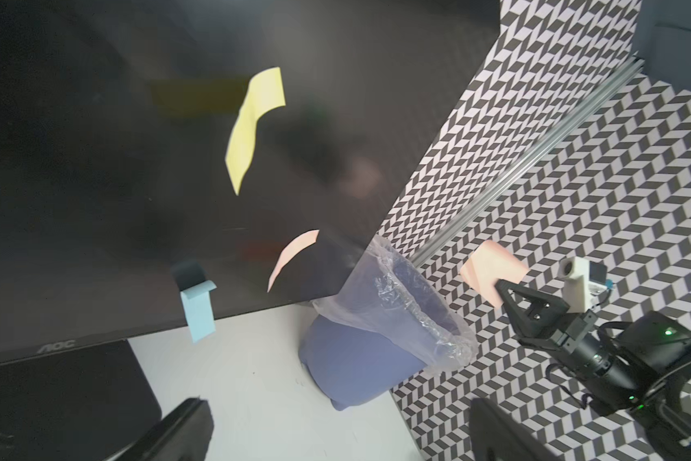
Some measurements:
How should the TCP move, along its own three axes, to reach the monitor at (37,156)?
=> 106 mm left, then 69 mm up, then 44 mm forward
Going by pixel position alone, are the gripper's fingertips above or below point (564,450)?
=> above
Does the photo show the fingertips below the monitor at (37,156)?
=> yes
